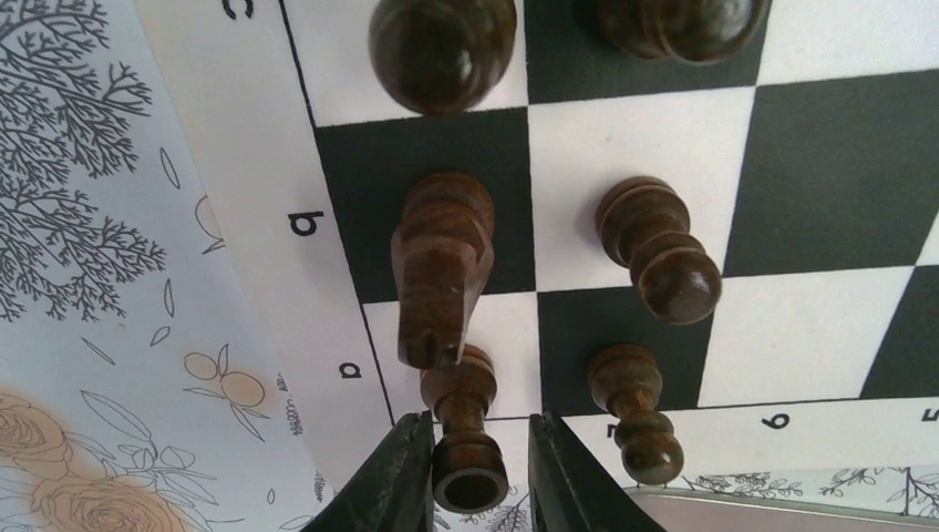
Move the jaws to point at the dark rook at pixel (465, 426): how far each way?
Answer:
3 millimeters left; 4 millimeters up
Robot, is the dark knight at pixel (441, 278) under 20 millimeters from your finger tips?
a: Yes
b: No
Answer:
b
